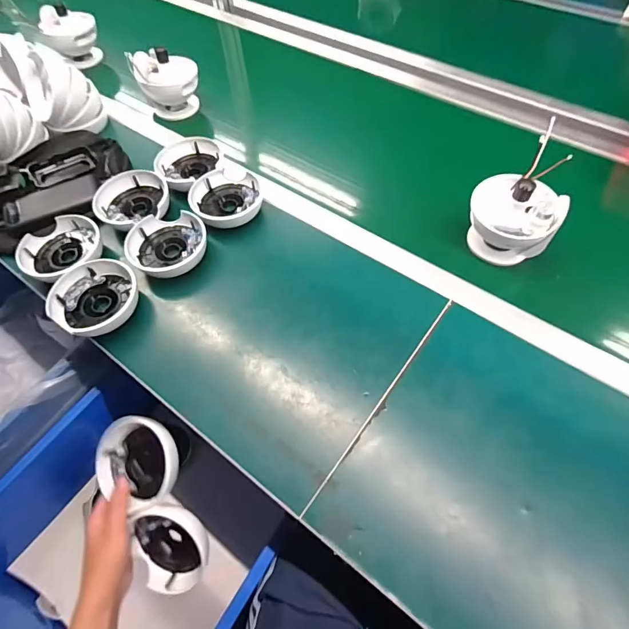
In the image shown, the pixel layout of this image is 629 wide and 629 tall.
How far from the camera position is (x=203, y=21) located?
121.8 centimetres

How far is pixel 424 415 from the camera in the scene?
0.489 metres

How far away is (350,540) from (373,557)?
0.028 m

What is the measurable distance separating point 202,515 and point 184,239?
20.55 inches

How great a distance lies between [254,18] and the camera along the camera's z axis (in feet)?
3.412

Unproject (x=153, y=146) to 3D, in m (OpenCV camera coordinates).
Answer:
(-0.320, -0.334, 0.788)

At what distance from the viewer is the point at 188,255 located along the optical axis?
0.582m

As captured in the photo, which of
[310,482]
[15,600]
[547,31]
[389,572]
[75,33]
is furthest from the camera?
[547,31]

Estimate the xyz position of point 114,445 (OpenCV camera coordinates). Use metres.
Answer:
(-0.273, 0.179, 0.540)

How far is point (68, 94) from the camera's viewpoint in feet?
2.402

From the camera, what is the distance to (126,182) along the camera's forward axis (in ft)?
2.194

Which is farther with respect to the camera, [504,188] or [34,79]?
[34,79]

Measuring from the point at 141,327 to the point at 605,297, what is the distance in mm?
998

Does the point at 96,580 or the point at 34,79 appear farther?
the point at 34,79

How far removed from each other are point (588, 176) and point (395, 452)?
65.7 centimetres

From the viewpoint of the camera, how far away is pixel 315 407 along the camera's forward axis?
19.65 inches

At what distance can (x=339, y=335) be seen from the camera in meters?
0.547

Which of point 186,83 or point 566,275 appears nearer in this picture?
point 186,83

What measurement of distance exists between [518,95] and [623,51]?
60.4 cm

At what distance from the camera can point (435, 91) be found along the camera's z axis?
83.7cm

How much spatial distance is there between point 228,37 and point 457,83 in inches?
26.72

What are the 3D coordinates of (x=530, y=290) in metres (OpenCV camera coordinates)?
(0.538, -0.059, 0.988)

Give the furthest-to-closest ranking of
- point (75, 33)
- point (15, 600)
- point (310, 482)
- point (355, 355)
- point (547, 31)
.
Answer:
1. point (547, 31)
2. point (75, 33)
3. point (15, 600)
4. point (355, 355)
5. point (310, 482)
